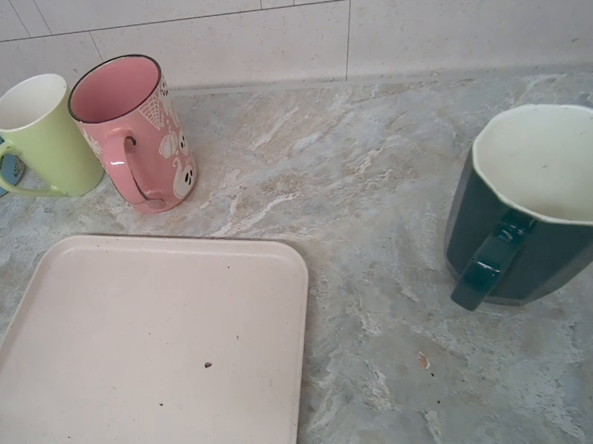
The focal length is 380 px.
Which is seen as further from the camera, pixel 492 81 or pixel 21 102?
pixel 492 81

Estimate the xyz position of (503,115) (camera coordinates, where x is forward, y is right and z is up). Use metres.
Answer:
(0.254, 0.117, 0.056)

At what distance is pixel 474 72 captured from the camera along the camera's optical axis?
0.48 m

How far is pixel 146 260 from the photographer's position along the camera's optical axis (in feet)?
1.14

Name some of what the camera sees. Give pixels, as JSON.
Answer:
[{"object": "teal mug", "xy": [553, 202]}]

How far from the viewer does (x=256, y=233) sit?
0.36m

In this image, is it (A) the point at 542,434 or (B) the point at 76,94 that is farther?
(B) the point at 76,94

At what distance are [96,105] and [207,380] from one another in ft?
0.84

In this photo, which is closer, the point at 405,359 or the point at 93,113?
the point at 405,359

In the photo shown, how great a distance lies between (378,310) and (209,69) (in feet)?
1.25

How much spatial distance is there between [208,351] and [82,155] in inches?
9.69

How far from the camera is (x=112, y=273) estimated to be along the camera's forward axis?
1.120 feet

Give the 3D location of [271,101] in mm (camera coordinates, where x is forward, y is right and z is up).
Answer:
(474, -36, 135)

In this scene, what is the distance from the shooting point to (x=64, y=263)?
1.158 ft

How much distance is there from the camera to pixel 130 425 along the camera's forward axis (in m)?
0.26

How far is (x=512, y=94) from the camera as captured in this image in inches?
17.37

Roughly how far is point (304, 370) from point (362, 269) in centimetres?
9.5

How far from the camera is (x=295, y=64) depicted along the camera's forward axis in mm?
506
